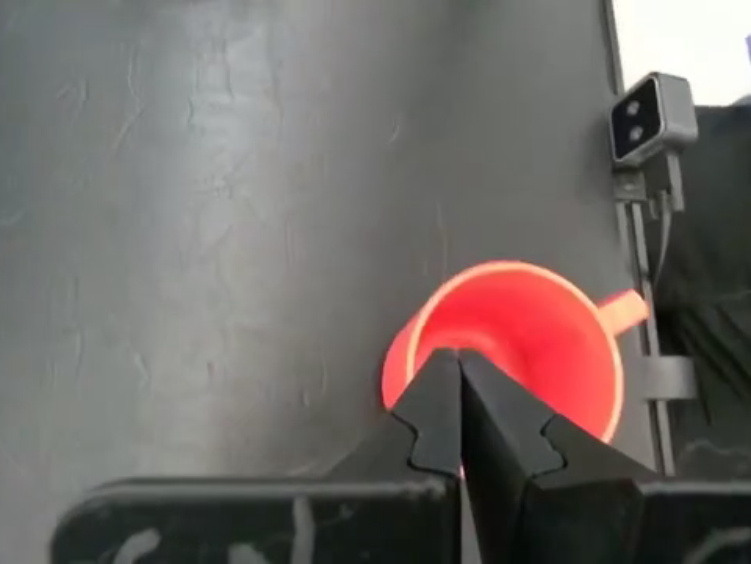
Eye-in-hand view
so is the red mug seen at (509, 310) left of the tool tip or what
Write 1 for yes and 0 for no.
0
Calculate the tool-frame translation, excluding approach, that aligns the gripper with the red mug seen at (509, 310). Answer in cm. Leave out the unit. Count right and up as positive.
(3.6, -3.6)
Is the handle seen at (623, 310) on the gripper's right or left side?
right
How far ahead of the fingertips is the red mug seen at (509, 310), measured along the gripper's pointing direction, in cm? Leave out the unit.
12.3
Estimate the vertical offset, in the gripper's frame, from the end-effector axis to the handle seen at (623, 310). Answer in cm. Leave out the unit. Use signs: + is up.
-2.8
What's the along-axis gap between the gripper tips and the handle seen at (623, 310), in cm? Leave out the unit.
10.5
